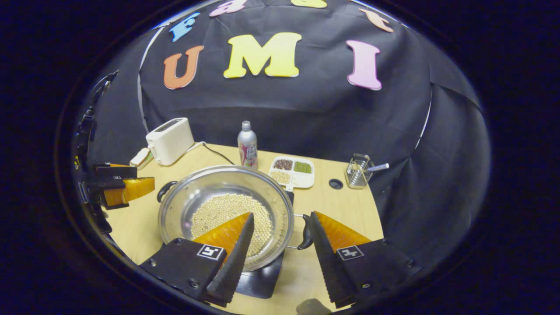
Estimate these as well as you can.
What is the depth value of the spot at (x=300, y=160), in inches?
Roughly 22.4 inches
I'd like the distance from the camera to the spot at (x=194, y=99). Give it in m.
Roughly 0.601 metres
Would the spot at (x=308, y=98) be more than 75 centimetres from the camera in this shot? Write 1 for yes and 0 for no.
0
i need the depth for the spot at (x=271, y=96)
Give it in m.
Roughly 0.569 metres
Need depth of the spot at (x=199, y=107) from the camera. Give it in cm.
Roughly 63.0 centimetres
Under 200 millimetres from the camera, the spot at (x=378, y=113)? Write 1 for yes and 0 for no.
0
